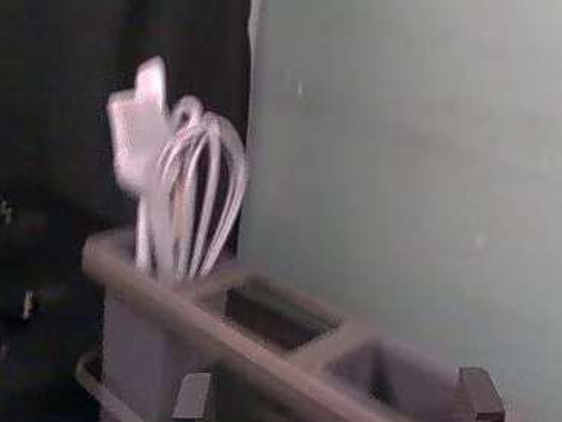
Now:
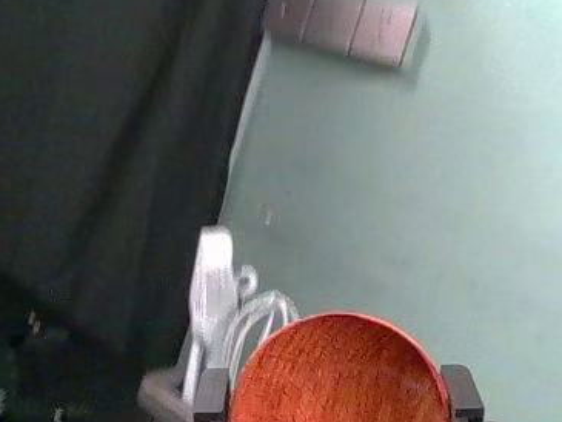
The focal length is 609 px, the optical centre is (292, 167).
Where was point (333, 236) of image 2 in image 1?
[368, 93]
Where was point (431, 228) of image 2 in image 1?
[474, 63]
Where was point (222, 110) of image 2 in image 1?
out of view
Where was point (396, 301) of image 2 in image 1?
[445, 151]
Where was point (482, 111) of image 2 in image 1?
out of view
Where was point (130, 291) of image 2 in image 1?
hidden
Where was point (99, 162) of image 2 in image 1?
[107, 56]
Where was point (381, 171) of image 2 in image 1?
[409, 10]
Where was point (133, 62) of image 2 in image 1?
out of view
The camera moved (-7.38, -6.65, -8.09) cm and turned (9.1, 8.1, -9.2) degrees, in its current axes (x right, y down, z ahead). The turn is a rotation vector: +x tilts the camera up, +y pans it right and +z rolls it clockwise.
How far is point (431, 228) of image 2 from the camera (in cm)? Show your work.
Match in image 1: (474, 63)
Lens distortion: small
With the camera's turn undone = (474, 63) rotated by (-9.1, -8.1, 9.2) degrees = (388, 184)
Parallax in y = 184 - 228 = -44 px
Pixels from centre = 184 - 167 = 17 px
Depth = (focal length * move down - pixels from centre * move ahead) / parallax = (609 * (-6.65) - 17 * (-8.09)) / (-44) = (-4049.85 - (-137.53)) / (-44) = -3912.32 / (-44) = 88.9 cm
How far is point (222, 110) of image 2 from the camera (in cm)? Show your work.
Match in image 1: out of view, so can't triangulate
Depth: about 100.0 cm
